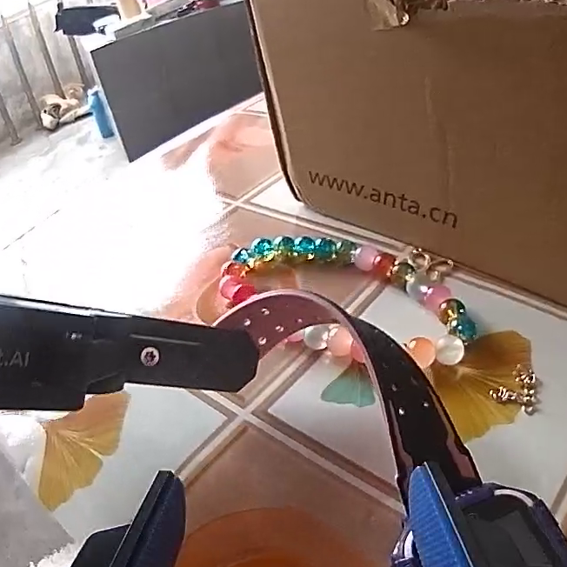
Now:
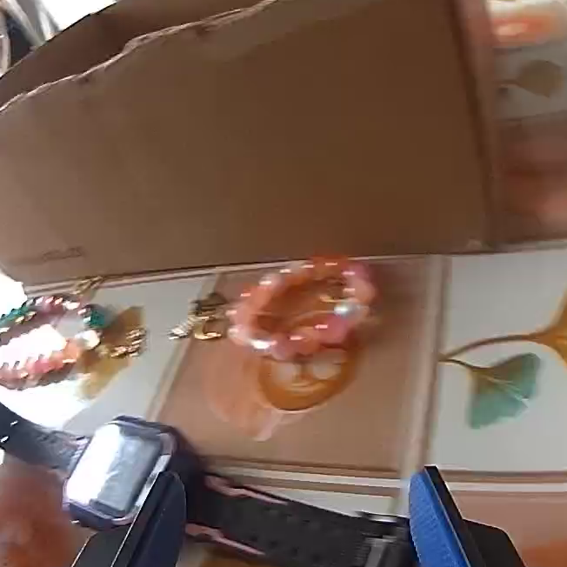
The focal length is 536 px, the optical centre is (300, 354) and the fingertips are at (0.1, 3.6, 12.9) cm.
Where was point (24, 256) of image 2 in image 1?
[343, 180]
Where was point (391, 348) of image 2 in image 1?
out of view
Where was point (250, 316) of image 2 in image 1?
out of view
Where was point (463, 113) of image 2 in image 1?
out of view
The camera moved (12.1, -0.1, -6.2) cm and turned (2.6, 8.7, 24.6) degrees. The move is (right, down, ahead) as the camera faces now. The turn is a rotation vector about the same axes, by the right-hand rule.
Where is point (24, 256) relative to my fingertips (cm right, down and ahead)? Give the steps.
In image 1: (343, 180)
Lens distortion: too large to triangulate
Depth by eye ≈ 28.7 cm
Right of the camera ≈ -16.6 cm
Down from the camera ≈ -5.9 cm
Offset = (right, down, depth) - fingertips = (-16.6, -5.9, 28.7) - (0.1, 3.6, 12.9) = (-16.7, -9.5, 15.8) cm
Is that point where the fingertips would close? no
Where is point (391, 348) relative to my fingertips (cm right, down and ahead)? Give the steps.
In image 1: out of view, so can't triangulate
Depth by eye ≈ 18.0 cm
Right of the camera = (x - centre x) · depth / focal length = (391 - 300) · 18.0 / 536 = 3.1 cm
Down from the camera = (y - centre y) · depth / focal length = (348 - 354) · 18.0 / 536 = -0.2 cm
Offset = (right, down, depth) - fingertips = (3.1, -0.2, 18.0) - (0.1, 3.6, 12.9) = (3.0, -3.8, 5.1) cm
Is that point where the fingertips would close? no
